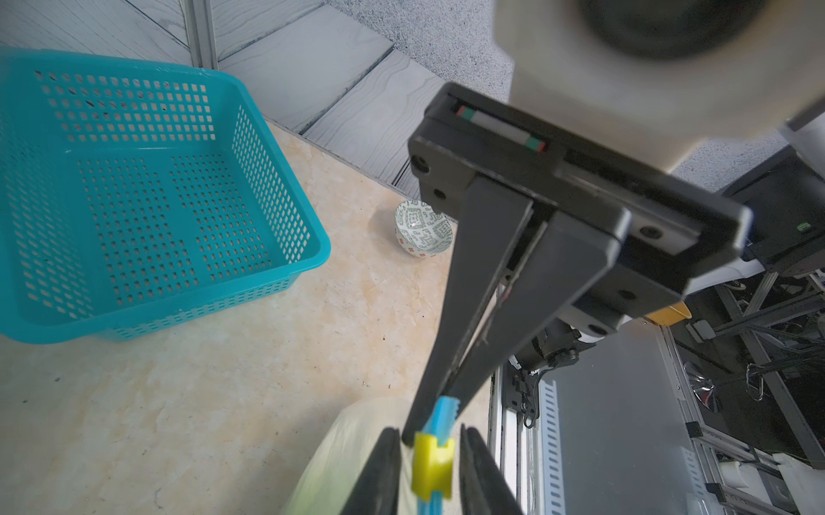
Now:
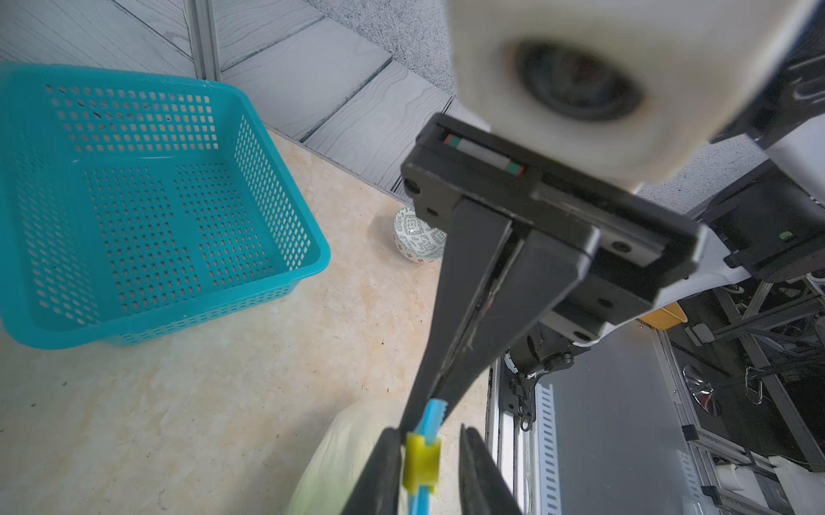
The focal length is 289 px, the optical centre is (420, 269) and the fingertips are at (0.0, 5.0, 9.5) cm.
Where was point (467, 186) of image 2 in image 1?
[483, 163]
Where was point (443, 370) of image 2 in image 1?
[454, 366]
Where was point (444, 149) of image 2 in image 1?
[457, 122]
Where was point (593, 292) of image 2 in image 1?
[614, 283]
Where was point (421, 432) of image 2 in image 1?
[431, 432]
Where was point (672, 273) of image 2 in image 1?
[706, 262]
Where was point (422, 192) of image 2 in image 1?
[430, 170]
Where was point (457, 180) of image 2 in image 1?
[472, 155]
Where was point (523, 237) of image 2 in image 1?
[545, 220]
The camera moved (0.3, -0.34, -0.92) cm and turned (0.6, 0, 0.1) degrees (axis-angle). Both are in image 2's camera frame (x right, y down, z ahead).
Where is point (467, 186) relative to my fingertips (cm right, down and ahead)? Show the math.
In image 1: (483, 163)
Lens distortion: small
With the camera's turn undone = (483, 163) rotated by (-0.6, 0, -0.1) degrees = (483, 166)
Disparity in y = 166 − 186 = -20 px
Pixels from centre = 166 − 269 = -103 px
Depth = (focal length × move down − pixels from centre × move ahead) ÷ disparity = (289 × (-0.34) − (-103) × (-0.92)) ÷ (-20) = (-98.26 − 94.76) ÷ (-20) = -193.02 ÷ (-20) = 9.7 cm
Right of the camera ≈ 1.6 cm
Down from the camera ≈ -2.6 cm
Offset = (right, down, depth) − fingertips = (1.6, -2.6, 9.7) − (0.0, 5.0, 9.5) = (1.6, -7.6, 0.2) cm
If I closed now, would that point be between the fingertips? no
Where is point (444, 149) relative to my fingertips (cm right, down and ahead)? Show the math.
In image 1: (457, 122)
Lens distortion: small
With the camera's turn undone = (457, 122) rotated by (-0.6, 0, -0.1) degrees = (457, 126)
Disparity in y = 126 − 149 = -23 px
Pixels from centre = 126 − 269 = -143 px
Depth = (focal length × move down − pixels from centre × move ahead) ÷ disparity = (289 × (-0.34) − (-143) × (-0.92)) ÷ (-23) = (-98.26 − 131.56) ÷ (-23) = -229.82 ÷ (-23) = 10.0 cm
Right of the camera ≈ 0.8 cm
Down from the camera ≈ -3.9 cm
Offset = (right, down, depth) − fingertips = (0.8, -3.9, 10.0) − (0.0, 5.0, 9.5) = (0.8, -8.9, 0.5) cm
If I closed now, would that point be between the fingertips? no
